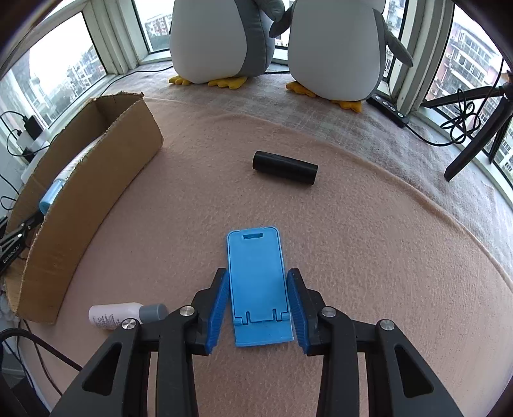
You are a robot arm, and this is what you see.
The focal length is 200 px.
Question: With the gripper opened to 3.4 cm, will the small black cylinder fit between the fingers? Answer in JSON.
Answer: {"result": true}

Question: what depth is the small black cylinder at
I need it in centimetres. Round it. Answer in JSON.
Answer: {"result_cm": 15}

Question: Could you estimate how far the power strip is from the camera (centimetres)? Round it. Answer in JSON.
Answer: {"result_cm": 20}

